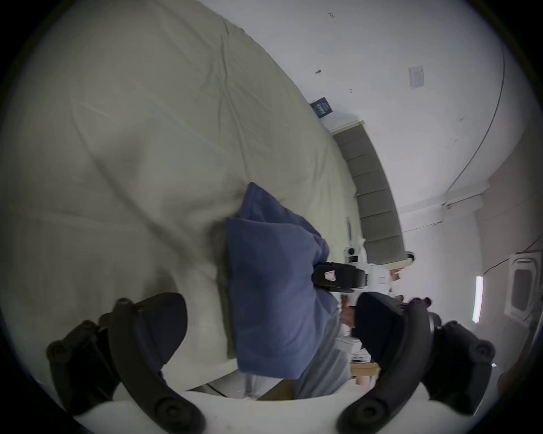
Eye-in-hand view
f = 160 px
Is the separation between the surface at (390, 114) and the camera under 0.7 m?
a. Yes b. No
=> b
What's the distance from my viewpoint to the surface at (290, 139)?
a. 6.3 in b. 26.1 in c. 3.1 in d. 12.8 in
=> d
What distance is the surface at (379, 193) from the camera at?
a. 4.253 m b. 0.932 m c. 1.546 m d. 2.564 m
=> b
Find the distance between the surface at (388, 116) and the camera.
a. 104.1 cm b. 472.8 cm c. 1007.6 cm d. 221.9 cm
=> a
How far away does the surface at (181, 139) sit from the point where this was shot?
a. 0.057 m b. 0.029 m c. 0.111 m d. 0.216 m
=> c
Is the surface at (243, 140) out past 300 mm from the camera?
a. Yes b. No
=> b
